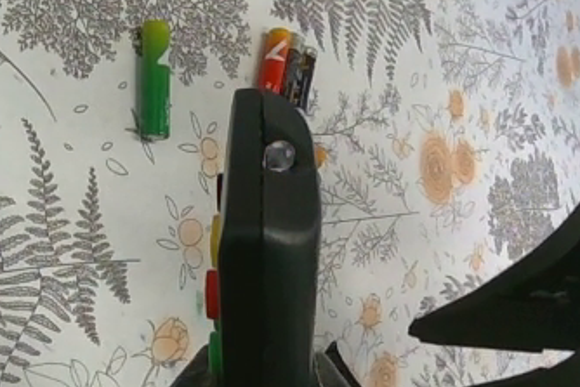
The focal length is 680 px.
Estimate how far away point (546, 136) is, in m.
0.578
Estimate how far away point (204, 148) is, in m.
0.277
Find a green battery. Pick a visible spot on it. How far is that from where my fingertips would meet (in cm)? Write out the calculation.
Where the fingertips would meet: pixel (266, 364), depth ≈ 14.9 cm
Green battery: pixel (157, 32), depth ≈ 24.9 cm
Forward = object depth − fingertip depth = 24.9 − 14.9 = 10.0 cm
Right of the fingertips ≈ -4.1 cm
Down from the fingertips ≈ -11.0 cm
Total distance = √(forward² + right² + down²) = √(10.0² + (-4.1)² + (-11.0)²) = 15.4 cm
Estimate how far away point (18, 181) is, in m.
0.215
